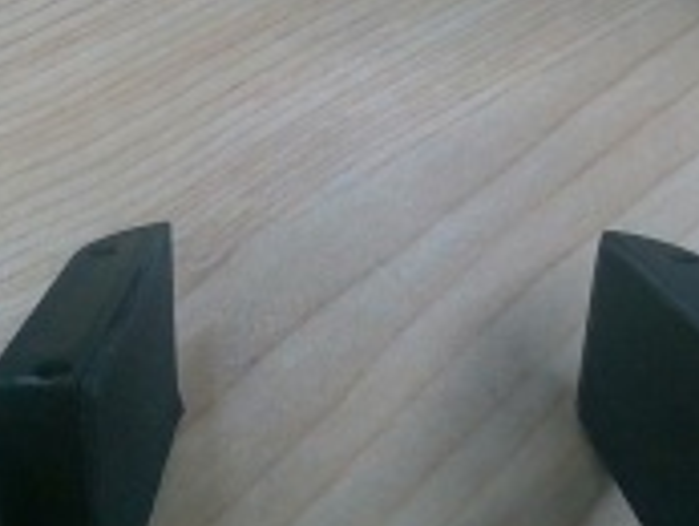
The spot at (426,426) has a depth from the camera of 109mm.
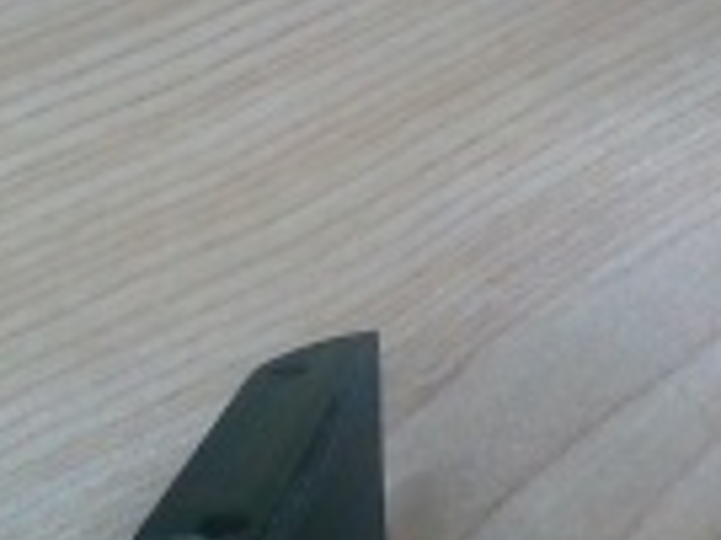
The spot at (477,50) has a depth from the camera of 141mm.
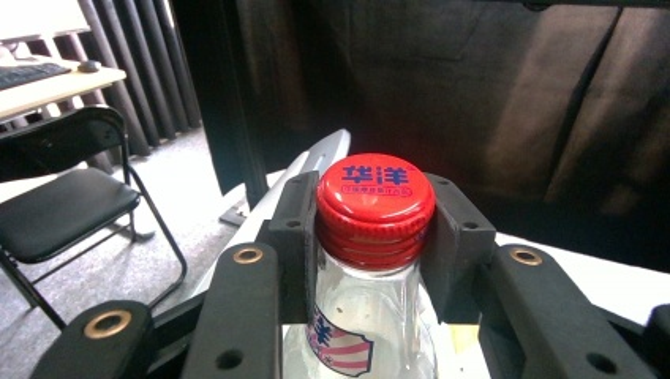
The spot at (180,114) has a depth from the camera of 2363mm.
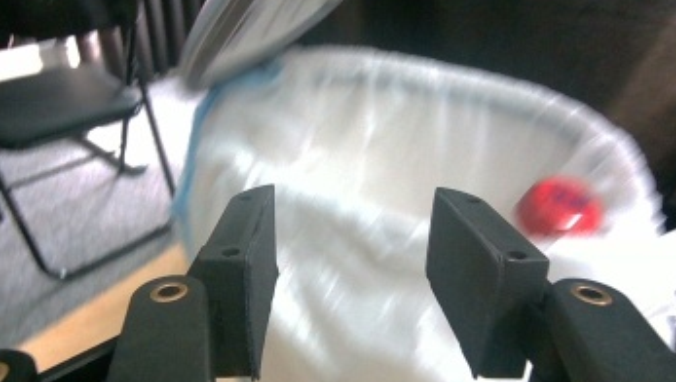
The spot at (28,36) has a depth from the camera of 870mm.
